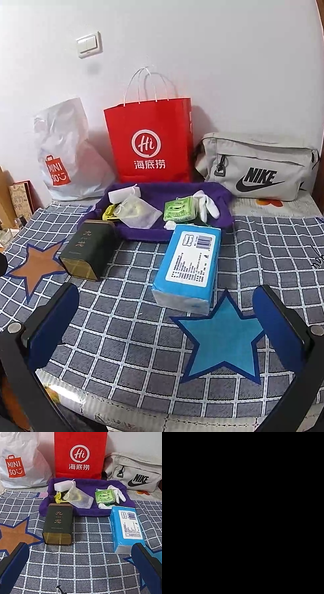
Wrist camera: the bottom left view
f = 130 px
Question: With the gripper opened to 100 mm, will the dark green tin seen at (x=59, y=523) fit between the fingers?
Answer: yes

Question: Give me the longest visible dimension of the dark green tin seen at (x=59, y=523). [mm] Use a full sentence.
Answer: A ruler laid along the dark green tin seen at (x=59, y=523) would read about 132 mm.

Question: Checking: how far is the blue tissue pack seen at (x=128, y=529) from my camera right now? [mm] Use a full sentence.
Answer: The distance between the camera and the blue tissue pack seen at (x=128, y=529) comes out to 347 mm.

